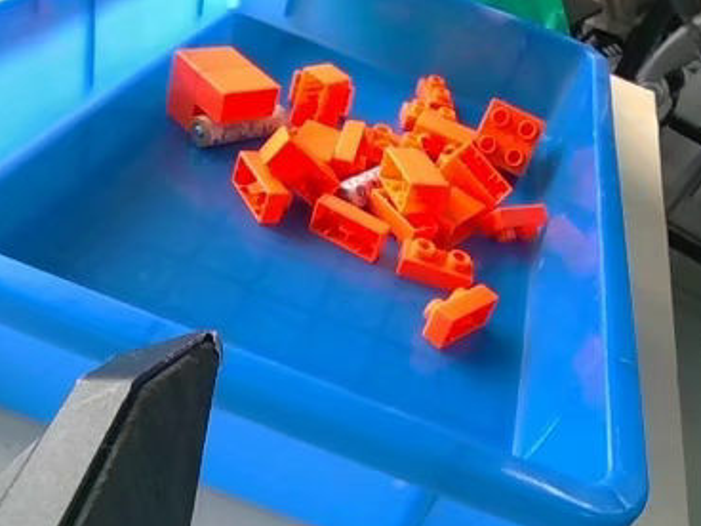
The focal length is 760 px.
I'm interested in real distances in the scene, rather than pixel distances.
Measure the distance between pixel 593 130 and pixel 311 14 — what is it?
0.204 metres

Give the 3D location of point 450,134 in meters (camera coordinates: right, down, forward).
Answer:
(0.052, -0.066, 0.391)

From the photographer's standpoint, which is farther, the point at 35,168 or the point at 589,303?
the point at 35,168

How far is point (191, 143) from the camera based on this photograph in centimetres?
34.3

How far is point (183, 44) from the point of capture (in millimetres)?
418

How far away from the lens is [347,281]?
0.298 m

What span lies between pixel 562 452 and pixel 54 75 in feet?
0.767

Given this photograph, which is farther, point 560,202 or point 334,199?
point 560,202

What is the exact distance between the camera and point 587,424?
20.6 centimetres

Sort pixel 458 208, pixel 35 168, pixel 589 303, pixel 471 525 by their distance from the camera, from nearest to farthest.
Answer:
pixel 471 525
pixel 589 303
pixel 35 168
pixel 458 208

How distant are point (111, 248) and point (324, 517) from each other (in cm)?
12.7

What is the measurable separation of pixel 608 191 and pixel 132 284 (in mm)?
184

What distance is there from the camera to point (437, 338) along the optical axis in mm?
280

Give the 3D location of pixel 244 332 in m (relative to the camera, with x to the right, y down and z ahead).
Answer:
(-0.036, 0.024, 0.260)

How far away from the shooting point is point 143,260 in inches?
10.79

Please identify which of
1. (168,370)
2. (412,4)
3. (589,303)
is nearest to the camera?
(168,370)

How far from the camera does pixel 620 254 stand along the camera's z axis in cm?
26.2

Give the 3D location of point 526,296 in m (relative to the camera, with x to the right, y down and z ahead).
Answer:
(0.077, 0.015, 0.322)

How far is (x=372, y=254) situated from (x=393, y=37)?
20.7 cm

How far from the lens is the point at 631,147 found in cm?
51.9

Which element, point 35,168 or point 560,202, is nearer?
point 35,168

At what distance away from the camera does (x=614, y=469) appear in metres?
0.177

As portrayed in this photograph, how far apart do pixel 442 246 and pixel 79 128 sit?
159mm
